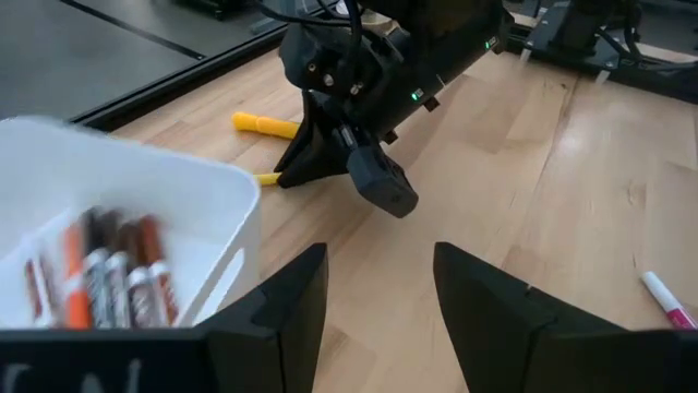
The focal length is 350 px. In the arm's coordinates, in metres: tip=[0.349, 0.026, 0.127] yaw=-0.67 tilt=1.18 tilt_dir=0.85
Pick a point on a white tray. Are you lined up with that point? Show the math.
White tray: at (120, 251)
Where the gripper would land if it went straight down: below the image
Offset right in the image ≈ -0.163 m
Offset up in the image ≈ 0.089 m
Image right, in the arm's axes = (cos(yaw), sin(yaw)) = (cos(-0.67), sin(-0.67)) = (0.784, -0.621)
Image up, in the arm's axes = (-sin(yaw), cos(yaw)) = (0.621, 0.784)
Move = offset right * image right + offset up * image up = -0.163 * (0.784, -0.621) + 0.089 * (0.621, 0.784) = (-0.073, 0.171) m
Target = tip + move = (0.349, 0.026) + (-0.073, 0.171) = (0.276, 0.197) m
Distance to move = sqrt((-0.073)^2 + 0.171^2) = 0.186 m
Lined up (within 0.02 m)? 0.186 >= 0.02, so no
